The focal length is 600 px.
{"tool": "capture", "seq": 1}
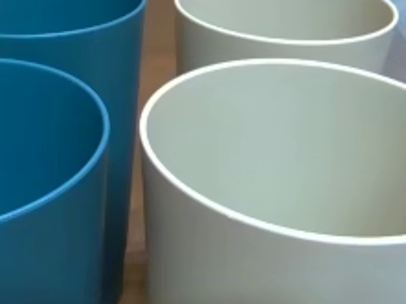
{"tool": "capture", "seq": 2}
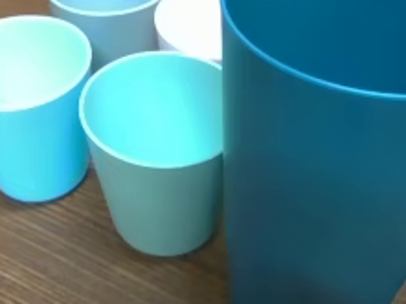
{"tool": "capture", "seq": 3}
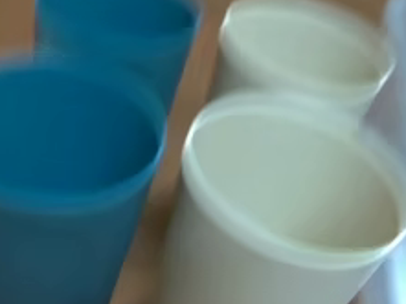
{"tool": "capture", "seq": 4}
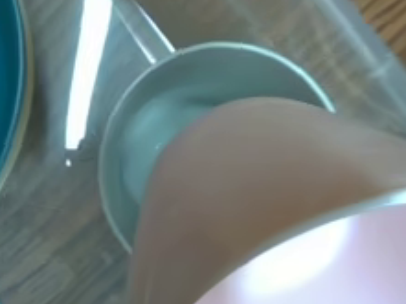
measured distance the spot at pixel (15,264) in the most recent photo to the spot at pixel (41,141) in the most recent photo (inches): 2.4
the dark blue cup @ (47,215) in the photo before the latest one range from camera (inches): 8.0
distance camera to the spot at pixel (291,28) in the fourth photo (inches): 11.9
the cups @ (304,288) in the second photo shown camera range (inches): 8.9
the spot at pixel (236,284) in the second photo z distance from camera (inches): 10.4
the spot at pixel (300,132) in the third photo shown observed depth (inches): 11.1
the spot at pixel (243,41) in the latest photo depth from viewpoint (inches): 11.8
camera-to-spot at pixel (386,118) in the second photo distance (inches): 6.1
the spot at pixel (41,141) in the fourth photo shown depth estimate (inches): 11.0
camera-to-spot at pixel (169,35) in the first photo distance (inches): 23.9
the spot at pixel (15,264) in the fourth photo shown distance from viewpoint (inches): 11.0
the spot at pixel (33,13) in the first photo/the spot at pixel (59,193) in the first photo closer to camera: spot at pixel (59,193) in the first photo
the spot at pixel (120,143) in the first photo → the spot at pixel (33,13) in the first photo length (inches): 3.2
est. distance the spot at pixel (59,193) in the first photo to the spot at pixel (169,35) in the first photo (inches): 19.3
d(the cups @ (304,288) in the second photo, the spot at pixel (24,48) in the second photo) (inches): 7.8
